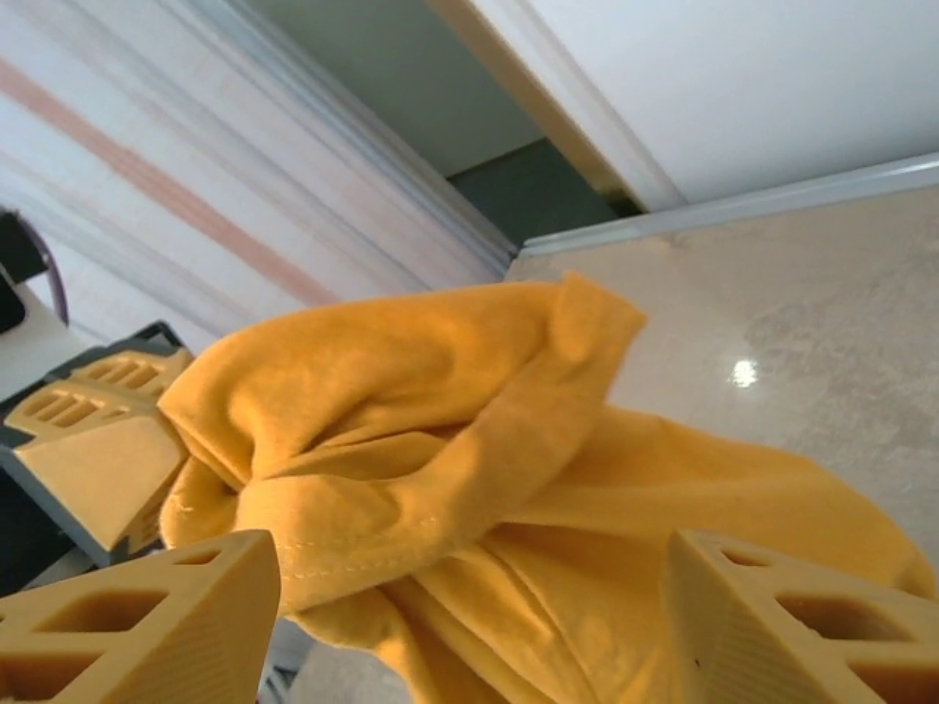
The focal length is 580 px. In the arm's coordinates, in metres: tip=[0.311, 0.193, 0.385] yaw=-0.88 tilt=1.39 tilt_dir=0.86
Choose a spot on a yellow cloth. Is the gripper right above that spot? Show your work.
Yellow cloth: at (471, 517)
Spot straight below the gripper: below the image
Offset right in the image: about -0.016 m
Offset up in the image: about 0.023 m
Image right, in the arm's axes = (cos(yaw), sin(yaw)) = (cos(-0.88), sin(-0.88)) = (0.637, -0.771)
Image up, in the arm's axes = (-sin(yaw), cos(yaw)) = (0.771, 0.637)
Move = offset right * image right + offset up * image up = -0.016 * (0.637, -0.771) + 0.023 * (0.771, 0.637) = (0.008, 0.027) m
Goal = tip + move = (0.311, 0.193) + (0.008, 0.027) = (0.319, 0.220) m
Distance to move = sqrt(0.008^2 + 0.027^2) = 0.028 m
Lined up (within 0.02 m)? 0.028 >= 0.02, so no
